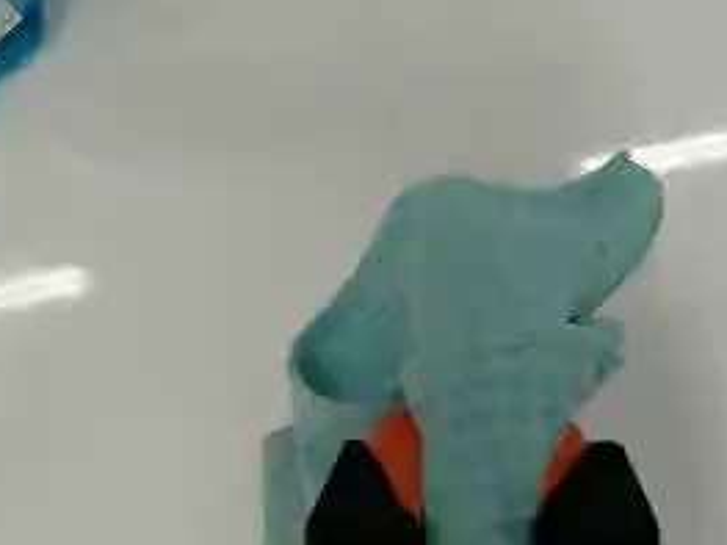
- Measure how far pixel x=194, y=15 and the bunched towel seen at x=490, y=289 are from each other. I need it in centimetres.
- approx. 28.8 centimetres
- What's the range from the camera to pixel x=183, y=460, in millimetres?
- approx. 300 millimetres
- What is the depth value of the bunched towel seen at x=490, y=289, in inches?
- approx. 5.3 inches
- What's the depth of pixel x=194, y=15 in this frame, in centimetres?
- approx. 36.5 centimetres
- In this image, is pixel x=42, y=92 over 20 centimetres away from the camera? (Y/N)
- Y
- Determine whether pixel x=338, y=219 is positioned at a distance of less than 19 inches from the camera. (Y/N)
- Y
